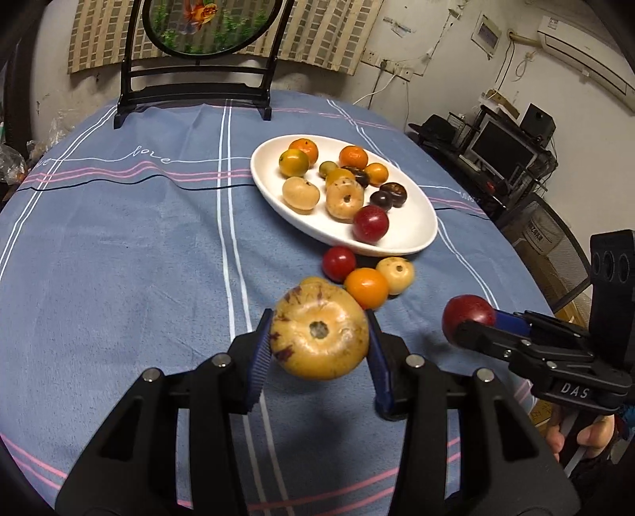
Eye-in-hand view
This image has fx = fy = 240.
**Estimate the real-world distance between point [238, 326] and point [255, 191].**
0.167 m

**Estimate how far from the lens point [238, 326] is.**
0.170 m

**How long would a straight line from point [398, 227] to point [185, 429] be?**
0.313 m

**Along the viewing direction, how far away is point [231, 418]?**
0.123 m

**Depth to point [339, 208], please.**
0.260 m

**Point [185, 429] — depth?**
0.106 m

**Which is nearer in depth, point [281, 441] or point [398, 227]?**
point [281, 441]

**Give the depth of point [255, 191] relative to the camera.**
0.277 m

